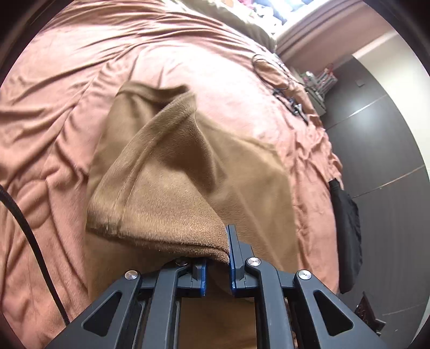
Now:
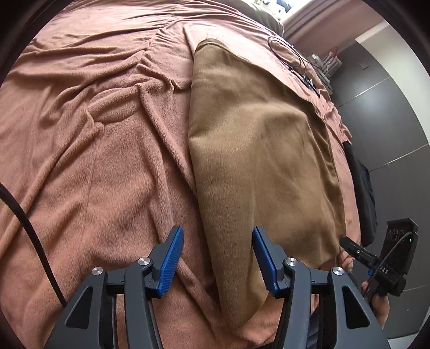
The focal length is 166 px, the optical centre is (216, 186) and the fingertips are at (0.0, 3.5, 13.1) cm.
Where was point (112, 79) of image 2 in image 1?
[31, 168]
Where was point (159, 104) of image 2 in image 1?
[67, 207]
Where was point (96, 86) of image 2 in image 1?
[18, 180]
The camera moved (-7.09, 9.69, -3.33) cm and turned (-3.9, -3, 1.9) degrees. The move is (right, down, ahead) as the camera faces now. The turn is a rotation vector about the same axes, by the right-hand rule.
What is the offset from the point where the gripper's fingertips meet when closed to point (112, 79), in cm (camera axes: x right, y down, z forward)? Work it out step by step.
Match in image 1: (31, 168)
Lens distortion: too large to triangulate
Estimated depth ≈ 12.4 cm
Right of the camera ≈ -11.1 cm
Down from the camera ≈ -11.4 cm
Offset = (right, down, depth) − fingertips = (-11.1, -11.4, 12.4) − (0.0, 3.5, 13.1) = (-11.1, -14.9, -0.7) cm
Between the fingers? no
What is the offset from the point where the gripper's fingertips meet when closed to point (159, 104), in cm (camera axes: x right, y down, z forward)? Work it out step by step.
Match in image 1: (67, 207)
Lens distortion: too large to triangulate
Estimated depth ≈ 14.5 cm
Right of the camera ≈ -5.7 cm
Down from the camera ≈ -8.2 cm
Offset = (right, down, depth) − fingertips = (-5.7, -8.2, 14.5) − (0.0, 3.5, 13.1) = (-5.7, -11.7, 1.4) cm
Between the fingers? no
